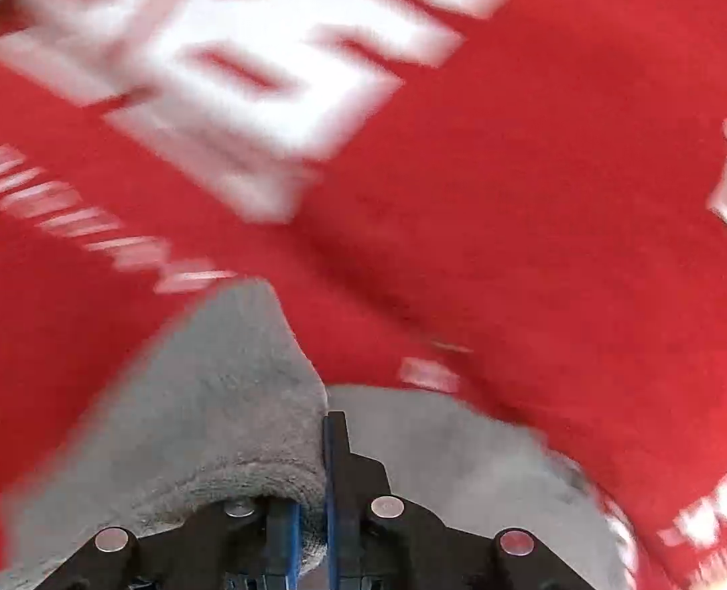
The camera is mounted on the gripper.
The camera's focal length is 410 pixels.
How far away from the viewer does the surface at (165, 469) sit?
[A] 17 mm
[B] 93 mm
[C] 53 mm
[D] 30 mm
B
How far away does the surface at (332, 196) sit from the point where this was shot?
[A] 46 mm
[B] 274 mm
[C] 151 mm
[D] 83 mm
B
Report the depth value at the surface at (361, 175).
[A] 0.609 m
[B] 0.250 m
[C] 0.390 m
B
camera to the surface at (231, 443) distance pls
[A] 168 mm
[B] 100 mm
B
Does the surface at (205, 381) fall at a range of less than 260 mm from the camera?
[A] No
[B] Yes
B
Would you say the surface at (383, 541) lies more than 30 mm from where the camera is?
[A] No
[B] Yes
B
